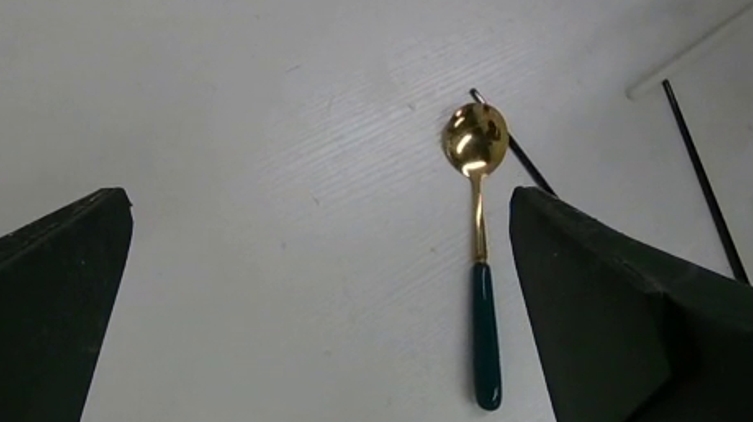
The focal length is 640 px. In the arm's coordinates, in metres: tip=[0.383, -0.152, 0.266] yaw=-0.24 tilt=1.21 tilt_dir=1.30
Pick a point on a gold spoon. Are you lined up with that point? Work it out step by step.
Gold spoon: pixel (475, 138)
Going straight down, the gripper lands at: (302, 287)
Gap right in the picture ≈ 0.110 m
Gap up in the picture ≈ 0.093 m
Picture right, in the arm's axes = (cos(yaw), sin(yaw)) = (cos(-0.24), sin(-0.24)) = (0.971, -0.238)
Picture up, in the arm's axes = (-sin(yaw), cos(yaw)) = (0.238, 0.971)
Move = gap right × picture right + gap up × picture up = 0.110 × (0.971, -0.238) + 0.093 × (0.238, 0.971) = (0.129, 0.064) m
Goal = tip + move = (0.383, -0.152) + (0.129, 0.064) = (0.512, -0.088) m
Distance to move = √(0.129² + 0.064²) = 0.144 m
Lined up (within 0.02 m)? 0.144 ≥ 0.02, so no
